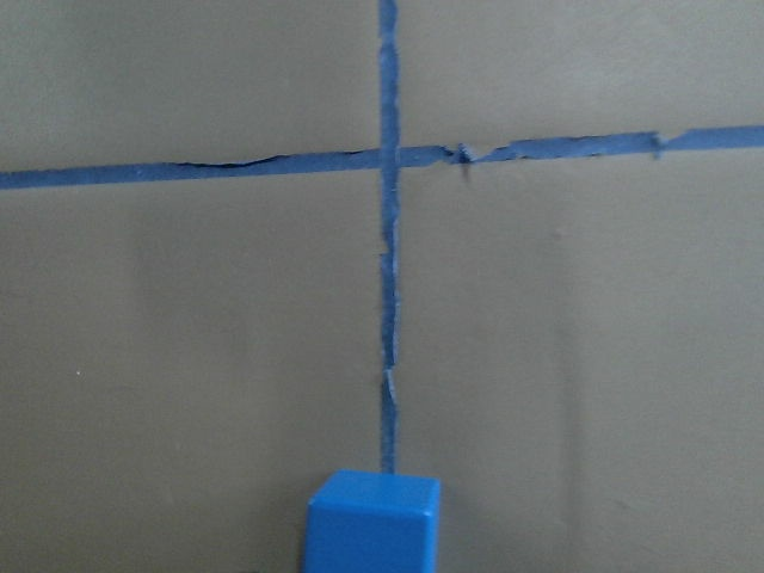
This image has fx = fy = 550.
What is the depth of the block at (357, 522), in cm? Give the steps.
True span ≈ 5.2 cm
Edges: (308, 520), (438, 526)
Apparent span = √((438 - 308)² + (526 - 520)²) = 130 px
Distance = focal length · true span / apparent span = 550 · 5.2 / 130 = 22.0 cm
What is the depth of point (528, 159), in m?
0.265
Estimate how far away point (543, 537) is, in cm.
25.3
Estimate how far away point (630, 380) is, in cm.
25.2
